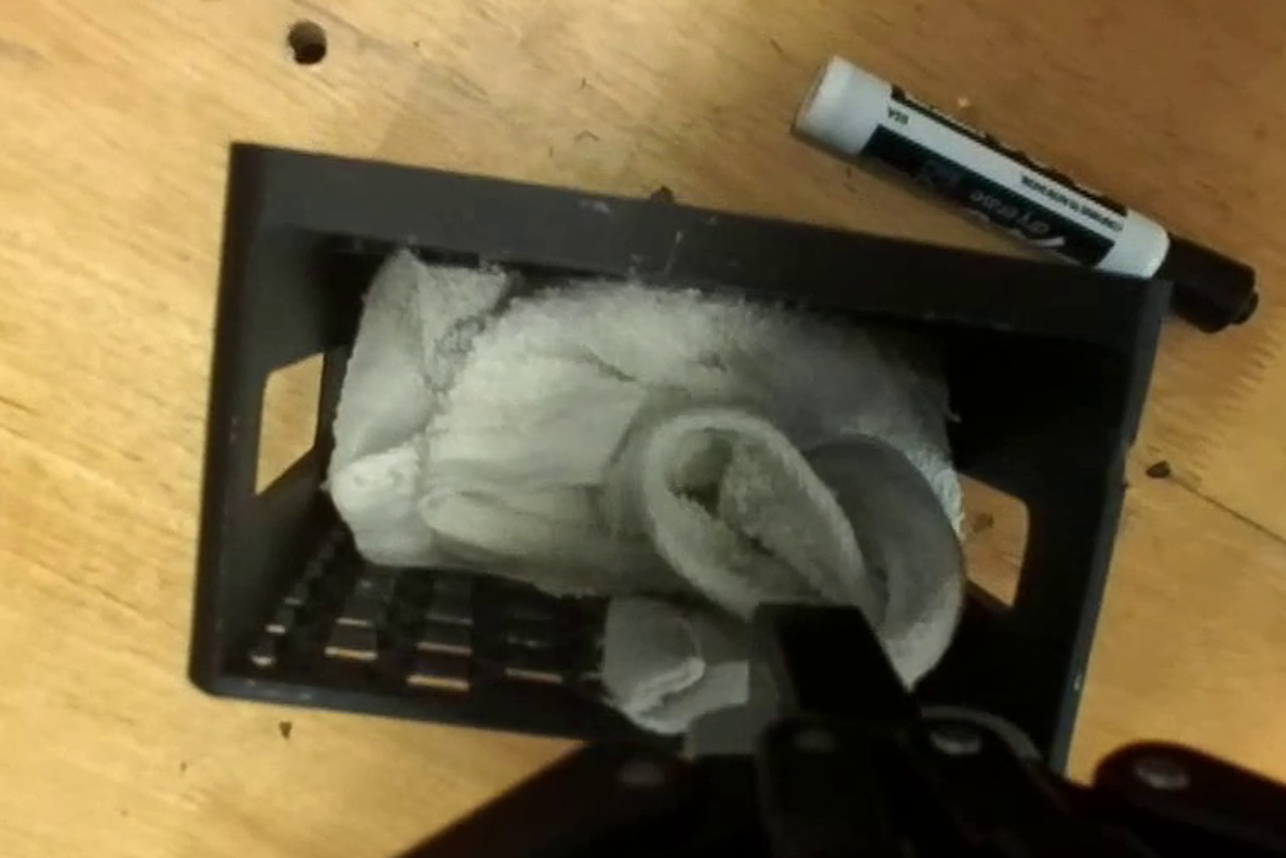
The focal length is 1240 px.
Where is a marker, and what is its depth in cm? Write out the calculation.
Pixel: (864, 117)
Opposite edges: (812, 91), (1249, 315)
Apparent size = sqrt((1249 - 812)**2 + (315 - 91)**2) = 491 px
Actual size ~ 11.9 cm
Distance = focal length * actual size / apparent size = 1240 * 11.9 / 491 = 30.1 cm
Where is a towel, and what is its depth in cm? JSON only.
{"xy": [661, 448], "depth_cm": 19.4}
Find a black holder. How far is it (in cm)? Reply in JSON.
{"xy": [331, 631], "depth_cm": 20.9}
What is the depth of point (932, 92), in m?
0.300
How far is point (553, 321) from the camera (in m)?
0.207
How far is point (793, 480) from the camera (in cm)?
19.4
